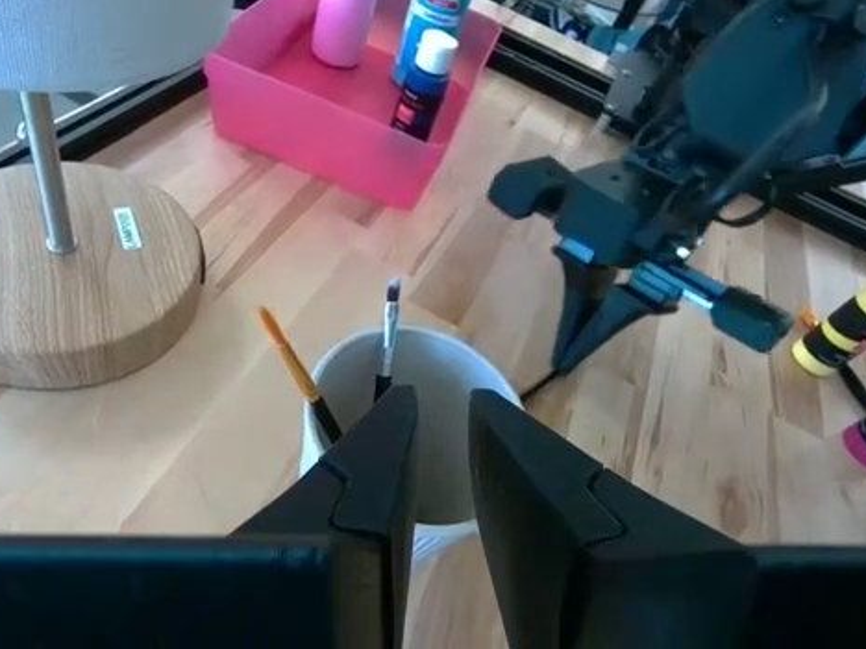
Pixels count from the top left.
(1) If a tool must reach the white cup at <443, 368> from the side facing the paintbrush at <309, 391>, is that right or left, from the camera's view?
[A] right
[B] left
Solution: B
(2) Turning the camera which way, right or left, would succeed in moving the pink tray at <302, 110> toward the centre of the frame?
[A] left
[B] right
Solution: A
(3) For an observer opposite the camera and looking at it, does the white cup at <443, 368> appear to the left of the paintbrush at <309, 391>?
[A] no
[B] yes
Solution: B
